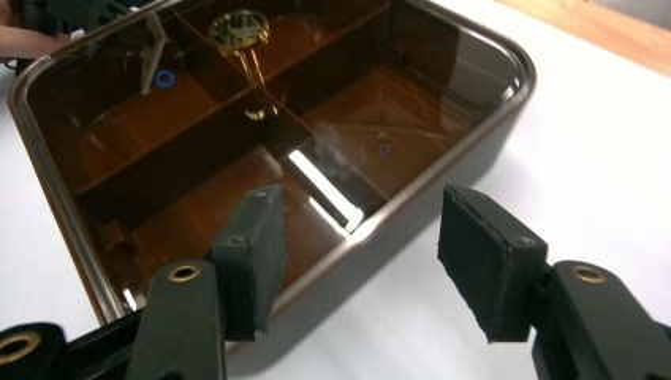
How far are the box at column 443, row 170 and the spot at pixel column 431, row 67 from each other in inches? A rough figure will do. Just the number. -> 5
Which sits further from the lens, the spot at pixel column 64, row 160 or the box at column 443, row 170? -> spot at pixel column 64, row 160
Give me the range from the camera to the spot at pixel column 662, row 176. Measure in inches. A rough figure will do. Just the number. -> 9
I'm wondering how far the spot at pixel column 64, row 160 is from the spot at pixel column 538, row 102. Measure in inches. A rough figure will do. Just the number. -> 13
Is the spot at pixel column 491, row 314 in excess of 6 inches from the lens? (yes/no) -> no
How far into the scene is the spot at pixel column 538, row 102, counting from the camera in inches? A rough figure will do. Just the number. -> 10
